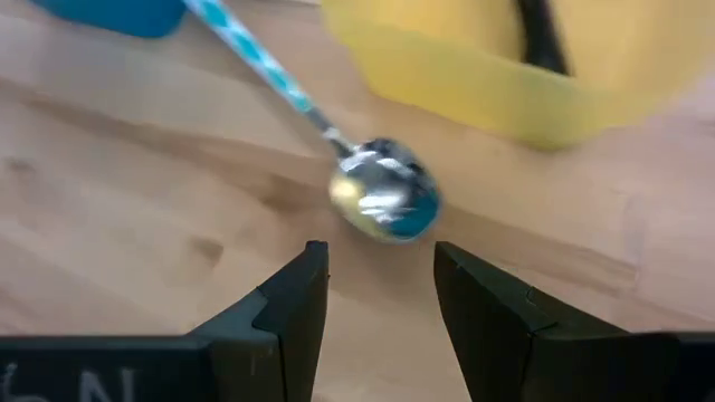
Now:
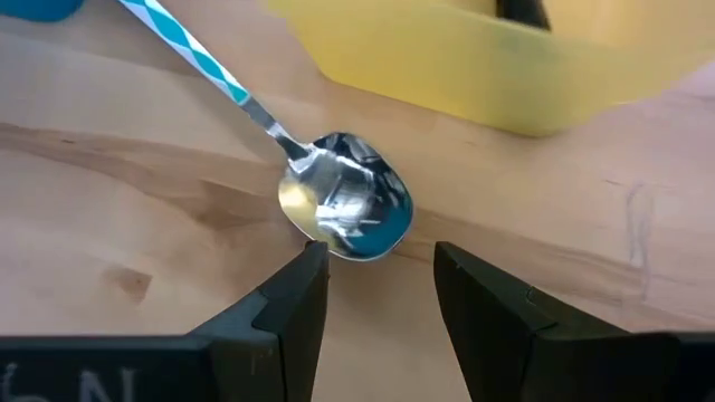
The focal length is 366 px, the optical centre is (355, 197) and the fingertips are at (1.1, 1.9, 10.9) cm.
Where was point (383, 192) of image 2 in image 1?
[414, 189]
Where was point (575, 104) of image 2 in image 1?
[582, 125]
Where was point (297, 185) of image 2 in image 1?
[345, 180]
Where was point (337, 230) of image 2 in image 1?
[375, 218]
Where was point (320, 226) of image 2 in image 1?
[361, 213]
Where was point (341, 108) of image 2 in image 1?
[387, 118]
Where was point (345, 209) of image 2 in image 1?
[384, 201]
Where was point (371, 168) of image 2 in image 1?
[407, 169]
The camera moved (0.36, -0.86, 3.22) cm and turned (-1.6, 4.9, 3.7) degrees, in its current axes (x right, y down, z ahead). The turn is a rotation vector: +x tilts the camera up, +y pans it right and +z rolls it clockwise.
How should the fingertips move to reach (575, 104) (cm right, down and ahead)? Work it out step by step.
Match in image 1: (582, 125)
Lens distortion: small
Without the rotation = (582, 125) rotated by (1.6, -4.9, -3.7) degrees = (537, 105)
Disparity in x = 537 - 575 = -38 px
Pixels from centre = 537 - 355 = 182 px
Depth = (focal length * move right - pixels from centre * move ahead) / disparity = (366 * 0.36 - 182 * 3.22) / (-38) = (131.76 - 586.04) / (-38) = -454.28 / (-38) = 12.0 cm
Right of the camera: about 7.4 cm
Down from the camera: about -3.1 cm
From the fingertips = (right, down, depth) - fingertips = (7.4, -3.1, 12.0) - (1.1, 1.9, 10.9) = (6.3, -5.0, 1.1) cm
Is that point where the fingertips would close? no
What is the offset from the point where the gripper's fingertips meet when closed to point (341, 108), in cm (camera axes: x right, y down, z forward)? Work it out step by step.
Match in image 1: (387, 118)
Lens distortion: small
Without the rotation = (387, 118) rotated by (1.6, -4.9, -3.7) degrees = (350, 107)
Disparity in x = 350 - 341 = 9 px, too small to triangulate
Estimated depth: about 16.2 cm
Right of the camera = (x - centre x) * depth / focal length = (341 - 355) * 16.2 / 366 = -0.6 cm
Down from the camera = (y - centre y) * depth / focal length = (108 - 197) * 16.2 / 366 = -3.9 cm
From the fingertips = (right, down, depth) - fingertips = (-0.6, -3.9, 16.2) - (1.1, 1.9, 10.9) = (-1.7, -5.8, 5.3) cm
Is that point where the fingertips would close? no
